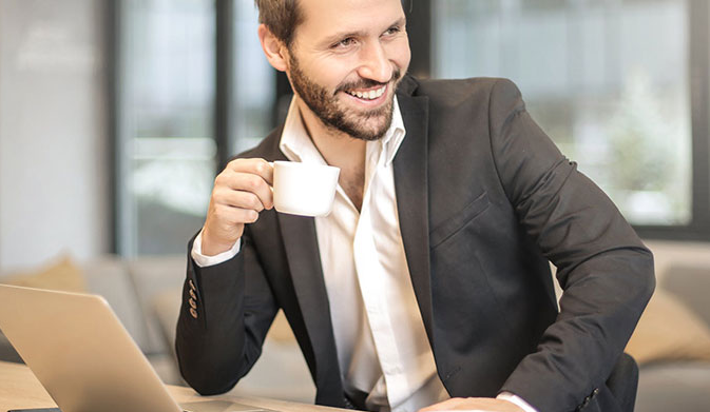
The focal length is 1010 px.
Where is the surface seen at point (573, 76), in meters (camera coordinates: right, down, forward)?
(1.02, -0.60, 4.66)

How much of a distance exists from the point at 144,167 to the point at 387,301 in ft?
12.4

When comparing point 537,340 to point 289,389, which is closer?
point 537,340

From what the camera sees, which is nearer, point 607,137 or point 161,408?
point 161,408

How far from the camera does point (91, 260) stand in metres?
4.63

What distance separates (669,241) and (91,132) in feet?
8.78

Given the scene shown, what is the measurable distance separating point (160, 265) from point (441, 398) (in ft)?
9.47

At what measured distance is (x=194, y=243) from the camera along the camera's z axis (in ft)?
5.18

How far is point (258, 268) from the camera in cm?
176

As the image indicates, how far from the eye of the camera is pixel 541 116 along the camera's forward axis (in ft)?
15.7

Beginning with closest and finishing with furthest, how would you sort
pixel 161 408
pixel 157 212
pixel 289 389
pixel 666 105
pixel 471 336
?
pixel 161 408
pixel 471 336
pixel 289 389
pixel 666 105
pixel 157 212

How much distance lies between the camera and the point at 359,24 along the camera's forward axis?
159 centimetres

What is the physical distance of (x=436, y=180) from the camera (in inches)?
64.3

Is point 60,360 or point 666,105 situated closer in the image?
point 60,360

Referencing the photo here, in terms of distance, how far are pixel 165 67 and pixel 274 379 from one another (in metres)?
2.37

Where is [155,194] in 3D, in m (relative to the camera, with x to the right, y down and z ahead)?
(-1.06, -0.06, 5.36)

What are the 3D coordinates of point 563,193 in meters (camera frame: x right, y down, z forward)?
(0.31, -0.02, 1.50)

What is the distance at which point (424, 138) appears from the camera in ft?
5.42

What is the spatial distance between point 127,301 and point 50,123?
885 millimetres

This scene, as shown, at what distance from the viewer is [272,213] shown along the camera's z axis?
1.72 meters

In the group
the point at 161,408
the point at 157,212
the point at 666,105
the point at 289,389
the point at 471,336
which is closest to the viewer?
the point at 161,408

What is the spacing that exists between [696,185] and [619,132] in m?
0.45

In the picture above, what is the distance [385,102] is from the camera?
5.32ft
